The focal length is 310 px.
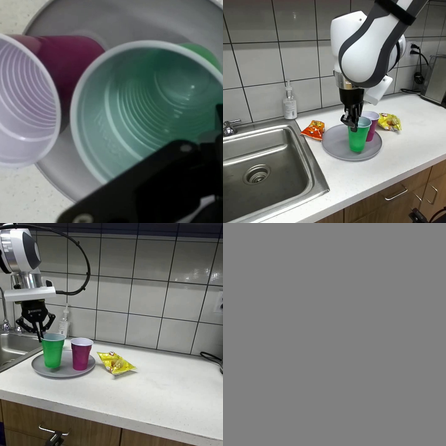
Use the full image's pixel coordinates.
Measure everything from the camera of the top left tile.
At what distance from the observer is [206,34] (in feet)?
0.88

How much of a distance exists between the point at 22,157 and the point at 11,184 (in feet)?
0.65

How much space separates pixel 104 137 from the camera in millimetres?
207

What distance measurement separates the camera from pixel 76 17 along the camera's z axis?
30.3 centimetres

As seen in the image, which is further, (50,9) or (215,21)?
(50,9)

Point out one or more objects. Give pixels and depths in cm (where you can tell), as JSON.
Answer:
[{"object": "magenta cup", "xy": [71, 58], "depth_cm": 24.0}, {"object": "green plastic cup", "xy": [118, 112]}]

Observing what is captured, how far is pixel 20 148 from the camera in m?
0.25

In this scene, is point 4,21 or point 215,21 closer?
point 215,21

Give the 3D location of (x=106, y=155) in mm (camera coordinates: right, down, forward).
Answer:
(-3, 28, 204)

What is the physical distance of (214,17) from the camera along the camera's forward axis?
0.26 m

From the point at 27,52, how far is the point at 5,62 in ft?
0.24

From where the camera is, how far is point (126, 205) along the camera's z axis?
9.3cm

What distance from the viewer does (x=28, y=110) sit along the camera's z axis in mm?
283

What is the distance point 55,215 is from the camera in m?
0.42

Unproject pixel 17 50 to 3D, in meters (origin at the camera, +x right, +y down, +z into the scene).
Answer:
(-0.071, -0.048, 0.261)

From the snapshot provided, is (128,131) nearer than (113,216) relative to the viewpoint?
No

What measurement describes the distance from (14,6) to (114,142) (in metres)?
0.19

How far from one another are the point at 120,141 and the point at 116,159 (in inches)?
0.49
